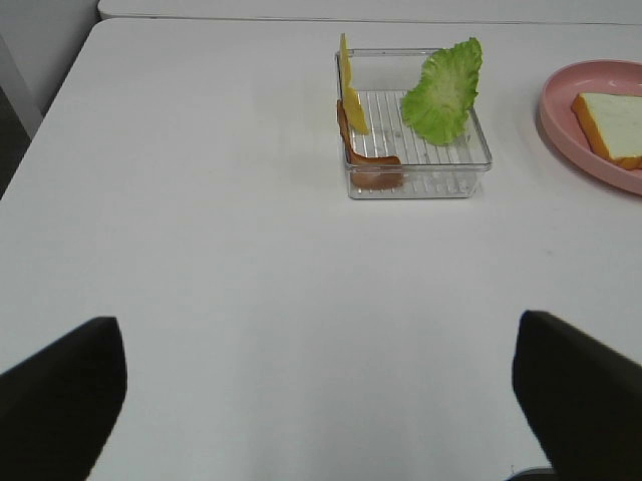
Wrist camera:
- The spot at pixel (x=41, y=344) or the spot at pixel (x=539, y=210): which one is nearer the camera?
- The spot at pixel (x=41, y=344)
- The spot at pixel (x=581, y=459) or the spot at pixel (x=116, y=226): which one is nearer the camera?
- The spot at pixel (x=581, y=459)
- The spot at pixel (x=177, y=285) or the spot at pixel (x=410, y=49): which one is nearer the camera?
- The spot at pixel (x=177, y=285)
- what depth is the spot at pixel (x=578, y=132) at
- 540mm
